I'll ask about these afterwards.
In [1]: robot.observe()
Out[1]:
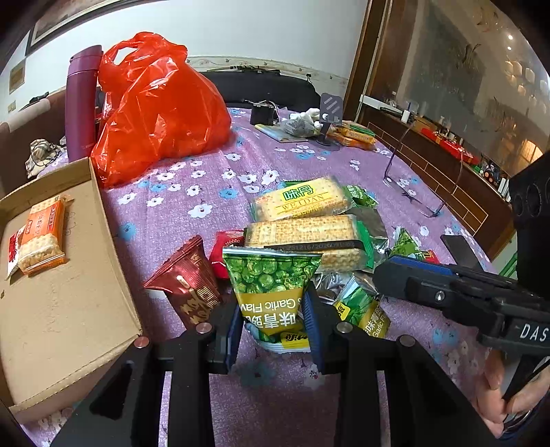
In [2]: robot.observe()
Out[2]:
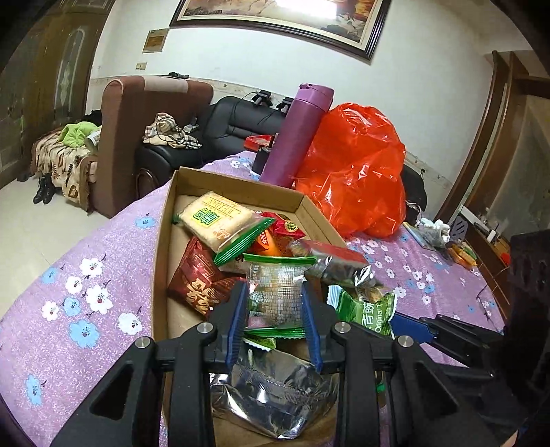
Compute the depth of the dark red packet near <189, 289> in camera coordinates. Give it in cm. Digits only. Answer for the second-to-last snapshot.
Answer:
11.8
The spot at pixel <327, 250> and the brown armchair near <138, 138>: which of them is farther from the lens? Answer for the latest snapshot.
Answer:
brown armchair near <138, 138>
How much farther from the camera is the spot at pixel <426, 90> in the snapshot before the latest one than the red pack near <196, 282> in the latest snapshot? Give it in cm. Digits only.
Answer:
79.4
